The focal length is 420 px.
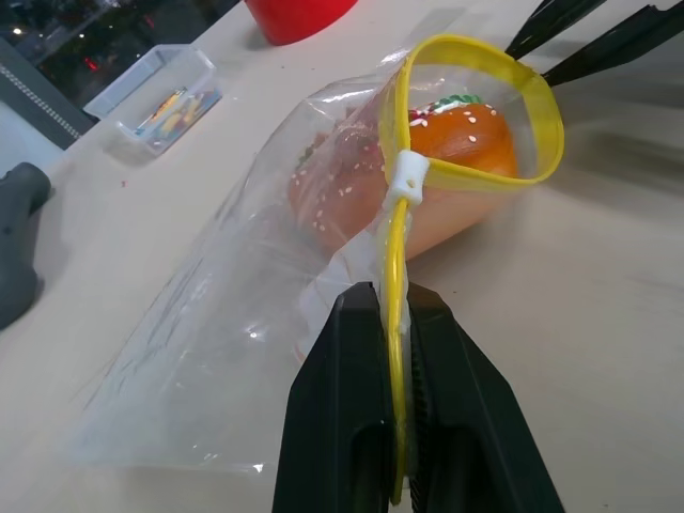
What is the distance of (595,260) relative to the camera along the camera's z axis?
0.454ft

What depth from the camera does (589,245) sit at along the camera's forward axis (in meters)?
0.142

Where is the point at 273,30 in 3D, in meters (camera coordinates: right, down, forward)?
(-0.065, -0.217, 0.395)

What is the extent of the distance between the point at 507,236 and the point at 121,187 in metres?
0.331

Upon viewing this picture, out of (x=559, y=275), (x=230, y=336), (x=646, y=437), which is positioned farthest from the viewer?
(x=230, y=336)

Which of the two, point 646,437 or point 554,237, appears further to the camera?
point 554,237

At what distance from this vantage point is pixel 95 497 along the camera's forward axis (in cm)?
17.0

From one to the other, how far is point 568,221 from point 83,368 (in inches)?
9.67

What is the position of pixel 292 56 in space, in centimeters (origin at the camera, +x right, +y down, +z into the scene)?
(-4.4, -18.3, 37.6)

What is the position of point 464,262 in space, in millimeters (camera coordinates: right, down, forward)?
(46, 1, 160)

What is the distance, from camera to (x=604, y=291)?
0.430 ft

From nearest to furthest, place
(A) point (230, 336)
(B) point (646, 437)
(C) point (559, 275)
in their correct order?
1. (B) point (646, 437)
2. (C) point (559, 275)
3. (A) point (230, 336)

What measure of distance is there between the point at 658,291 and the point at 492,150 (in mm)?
66

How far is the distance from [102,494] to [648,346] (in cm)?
20.2

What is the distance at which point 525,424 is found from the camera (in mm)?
60

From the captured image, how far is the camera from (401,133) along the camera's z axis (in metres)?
0.102

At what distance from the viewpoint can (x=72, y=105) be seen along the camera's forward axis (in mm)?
641

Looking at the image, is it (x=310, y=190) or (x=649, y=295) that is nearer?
(x=649, y=295)

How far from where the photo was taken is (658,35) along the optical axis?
0.145 metres

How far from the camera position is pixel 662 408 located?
10.6cm

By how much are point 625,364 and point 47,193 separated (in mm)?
495

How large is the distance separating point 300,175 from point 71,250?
9.37 inches

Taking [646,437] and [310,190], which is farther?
[310,190]
